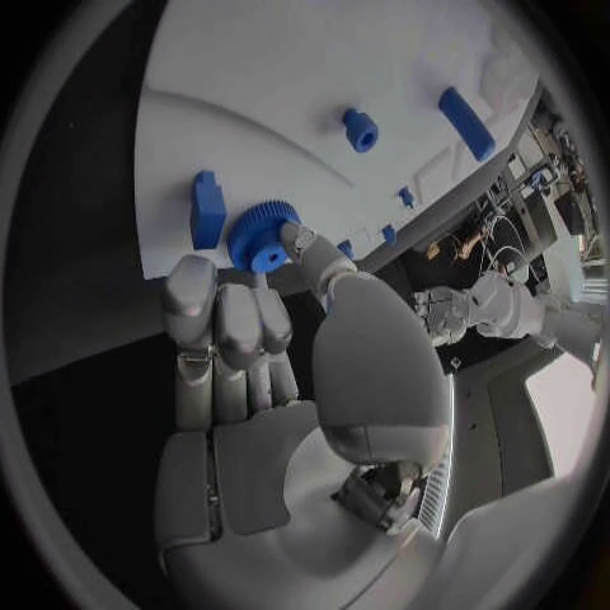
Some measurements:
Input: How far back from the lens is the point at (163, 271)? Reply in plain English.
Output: About 108 millimeters from the camera.
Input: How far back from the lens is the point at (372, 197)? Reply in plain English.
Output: About 155 millimeters from the camera.
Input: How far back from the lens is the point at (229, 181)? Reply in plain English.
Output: About 78 millimeters from the camera.
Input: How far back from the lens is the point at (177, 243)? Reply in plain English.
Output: About 95 millimeters from the camera.
